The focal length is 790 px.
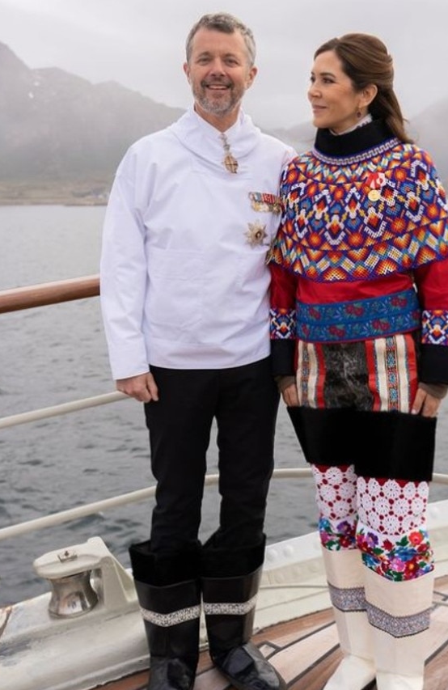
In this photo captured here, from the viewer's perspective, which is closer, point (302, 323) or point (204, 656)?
point (302, 323)

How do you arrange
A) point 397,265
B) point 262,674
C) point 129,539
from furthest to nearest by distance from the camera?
point 129,539
point 262,674
point 397,265

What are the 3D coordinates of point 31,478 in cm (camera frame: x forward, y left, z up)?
(1282, 312, -216)

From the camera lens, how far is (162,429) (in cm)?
171

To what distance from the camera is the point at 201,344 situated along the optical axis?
5.38 feet

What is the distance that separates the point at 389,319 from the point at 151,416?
56 cm

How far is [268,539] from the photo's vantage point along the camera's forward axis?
10.0m

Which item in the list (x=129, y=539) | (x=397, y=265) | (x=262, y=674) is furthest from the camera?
(x=129, y=539)

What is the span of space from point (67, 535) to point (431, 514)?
8839 mm

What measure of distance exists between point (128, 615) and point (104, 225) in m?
1.03

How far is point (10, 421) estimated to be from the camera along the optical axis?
185 cm

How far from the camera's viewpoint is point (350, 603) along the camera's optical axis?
1732 mm

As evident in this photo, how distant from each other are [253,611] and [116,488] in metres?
10.6

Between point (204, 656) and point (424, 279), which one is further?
point (204, 656)

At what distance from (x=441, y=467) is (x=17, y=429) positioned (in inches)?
299

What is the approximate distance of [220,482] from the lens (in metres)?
1.79

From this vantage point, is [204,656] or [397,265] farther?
[204,656]

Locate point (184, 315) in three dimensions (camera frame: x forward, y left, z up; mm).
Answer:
(1628, 81, 60)

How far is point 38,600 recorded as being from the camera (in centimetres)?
207

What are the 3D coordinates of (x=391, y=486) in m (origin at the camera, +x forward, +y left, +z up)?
(1.58, -0.33, -0.28)

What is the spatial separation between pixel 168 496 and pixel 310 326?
0.50m

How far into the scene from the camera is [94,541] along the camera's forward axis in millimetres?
2074

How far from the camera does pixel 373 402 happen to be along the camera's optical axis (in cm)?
156
